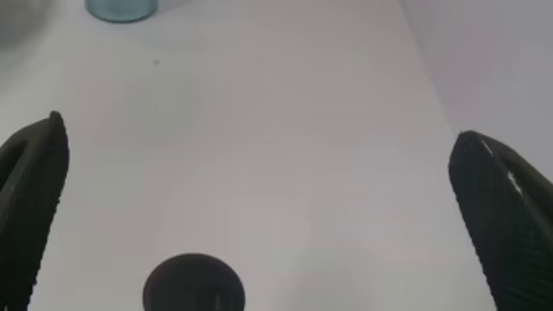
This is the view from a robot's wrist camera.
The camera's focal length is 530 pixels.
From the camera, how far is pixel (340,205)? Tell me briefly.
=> The distance between the lens and pixel (340,205) is 36.7 centimeters.
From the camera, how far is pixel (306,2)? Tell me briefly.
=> The distance between the lens and pixel (306,2) is 56.2 centimeters.
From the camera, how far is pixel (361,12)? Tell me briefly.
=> The distance between the lens and pixel (361,12) is 56.4 centimeters.
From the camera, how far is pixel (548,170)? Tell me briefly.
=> The distance between the lens and pixel (548,170) is 33.5 centimeters.
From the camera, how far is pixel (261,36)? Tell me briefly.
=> The distance between the lens and pixel (261,36) is 50.4 centimeters.
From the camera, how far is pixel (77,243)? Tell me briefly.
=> The distance between the lens and pixel (77,243) is 30.9 centimeters.
